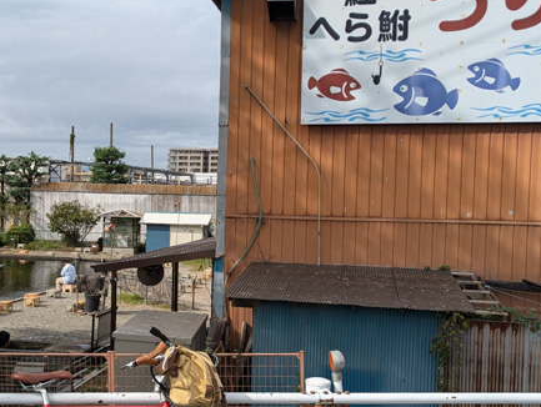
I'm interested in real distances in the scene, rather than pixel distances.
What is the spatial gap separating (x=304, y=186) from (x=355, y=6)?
251 cm

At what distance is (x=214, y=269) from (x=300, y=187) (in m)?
1.78

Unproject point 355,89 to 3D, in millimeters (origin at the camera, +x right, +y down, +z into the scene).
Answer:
(1135, -1538, 9438)

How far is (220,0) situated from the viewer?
32.5 ft

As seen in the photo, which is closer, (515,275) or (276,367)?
(276,367)

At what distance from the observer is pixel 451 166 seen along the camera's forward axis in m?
9.36

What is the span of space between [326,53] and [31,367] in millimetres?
6619

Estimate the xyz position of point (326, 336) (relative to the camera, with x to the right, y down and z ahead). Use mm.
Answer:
(578, 1383, 6986)

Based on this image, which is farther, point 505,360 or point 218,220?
point 218,220

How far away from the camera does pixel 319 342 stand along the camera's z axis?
7005mm

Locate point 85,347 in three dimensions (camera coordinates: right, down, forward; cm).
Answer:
(-424, 331, 1497)

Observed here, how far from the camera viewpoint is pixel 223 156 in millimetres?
9804

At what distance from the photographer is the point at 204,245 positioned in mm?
12269

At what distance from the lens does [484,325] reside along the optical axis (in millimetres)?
6623

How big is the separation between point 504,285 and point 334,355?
5.32 metres

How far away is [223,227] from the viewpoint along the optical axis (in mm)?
9712

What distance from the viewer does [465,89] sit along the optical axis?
9.25 m

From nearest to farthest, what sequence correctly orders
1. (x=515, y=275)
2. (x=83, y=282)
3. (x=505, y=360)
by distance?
(x=505, y=360), (x=515, y=275), (x=83, y=282)

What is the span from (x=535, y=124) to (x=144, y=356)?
7312 mm

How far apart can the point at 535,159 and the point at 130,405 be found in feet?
23.5

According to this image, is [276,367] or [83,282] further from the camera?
[83,282]

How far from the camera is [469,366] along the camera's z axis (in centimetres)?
664

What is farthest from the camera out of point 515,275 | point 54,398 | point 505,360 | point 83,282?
point 83,282
